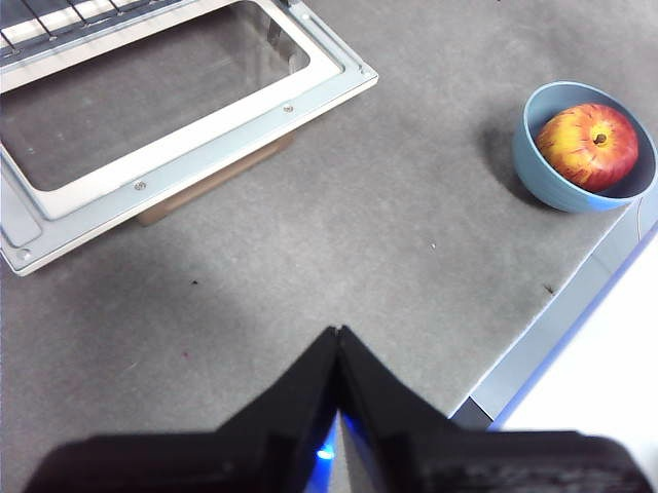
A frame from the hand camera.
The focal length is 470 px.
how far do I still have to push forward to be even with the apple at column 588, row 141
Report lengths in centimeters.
28.1cm
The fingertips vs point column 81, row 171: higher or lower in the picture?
lower
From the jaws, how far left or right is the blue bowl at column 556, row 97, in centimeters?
right: 19.1cm
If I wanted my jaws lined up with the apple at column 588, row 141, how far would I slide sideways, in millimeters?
right: 203mm
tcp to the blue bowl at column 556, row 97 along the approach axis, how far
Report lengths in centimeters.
32.6cm
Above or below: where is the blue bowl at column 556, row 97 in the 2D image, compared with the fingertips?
above
